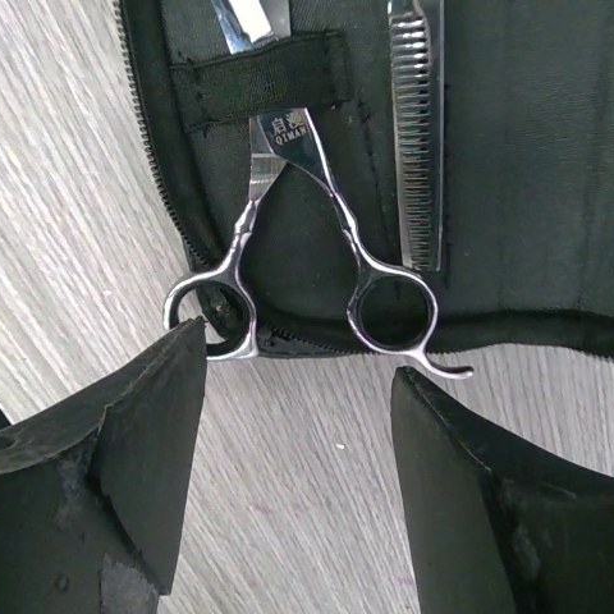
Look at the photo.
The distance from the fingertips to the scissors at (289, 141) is 6cm.
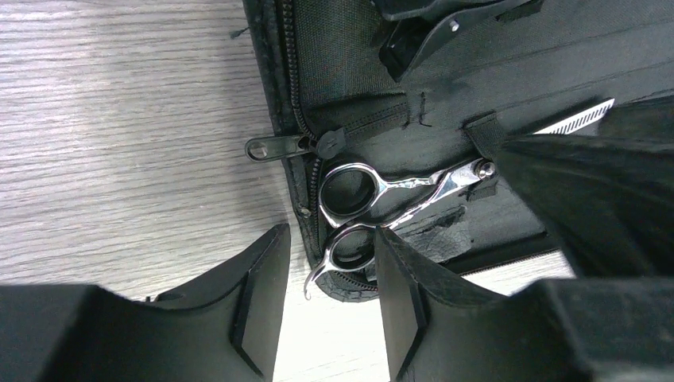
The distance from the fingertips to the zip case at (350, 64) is 7cm.
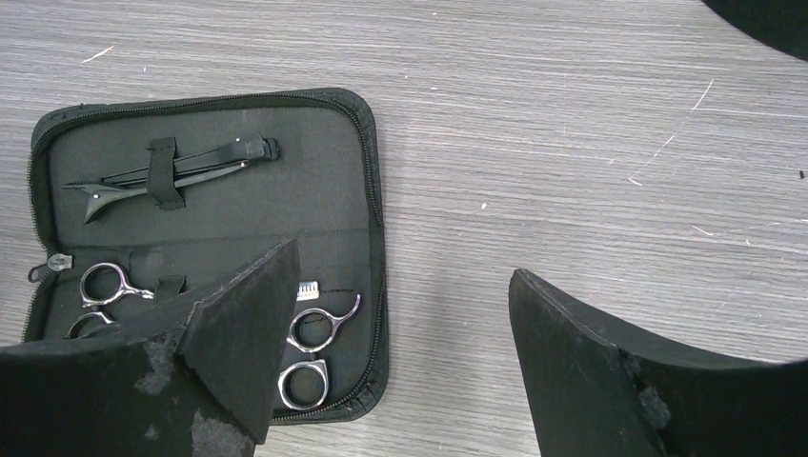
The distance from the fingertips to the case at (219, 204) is 16cm.
